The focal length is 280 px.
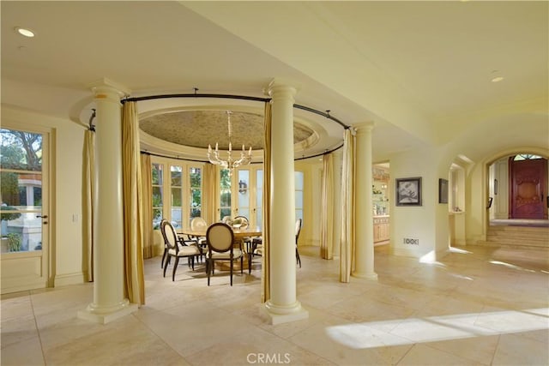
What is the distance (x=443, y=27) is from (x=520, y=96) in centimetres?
296

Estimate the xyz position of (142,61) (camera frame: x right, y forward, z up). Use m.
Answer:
(-1.16, 2.51, 1.08)

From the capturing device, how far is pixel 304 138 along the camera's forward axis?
663cm

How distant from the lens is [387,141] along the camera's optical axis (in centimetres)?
565

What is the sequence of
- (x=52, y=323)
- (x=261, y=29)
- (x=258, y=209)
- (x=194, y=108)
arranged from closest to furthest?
(x=261, y=29), (x=52, y=323), (x=194, y=108), (x=258, y=209)

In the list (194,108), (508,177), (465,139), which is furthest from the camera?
(508,177)

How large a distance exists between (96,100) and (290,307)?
9.98ft

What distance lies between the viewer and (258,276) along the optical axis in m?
4.81

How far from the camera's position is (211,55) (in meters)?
2.40

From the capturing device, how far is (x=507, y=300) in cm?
359

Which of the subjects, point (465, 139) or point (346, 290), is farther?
point (465, 139)

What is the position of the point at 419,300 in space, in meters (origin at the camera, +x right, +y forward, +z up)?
(1.83, 3.57, -1.48)

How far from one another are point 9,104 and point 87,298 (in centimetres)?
270

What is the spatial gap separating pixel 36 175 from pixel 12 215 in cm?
63

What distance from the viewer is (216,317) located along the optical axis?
3.04 meters

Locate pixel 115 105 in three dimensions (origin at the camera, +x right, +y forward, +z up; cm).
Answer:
(-174, 310, 85)

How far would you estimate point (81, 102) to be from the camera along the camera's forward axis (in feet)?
11.5

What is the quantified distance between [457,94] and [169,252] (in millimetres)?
5472

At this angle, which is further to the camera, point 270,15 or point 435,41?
point 435,41

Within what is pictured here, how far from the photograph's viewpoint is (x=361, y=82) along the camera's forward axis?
3625mm

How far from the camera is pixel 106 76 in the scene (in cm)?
282

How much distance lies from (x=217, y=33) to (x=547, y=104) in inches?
219

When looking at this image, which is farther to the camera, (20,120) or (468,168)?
(468,168)
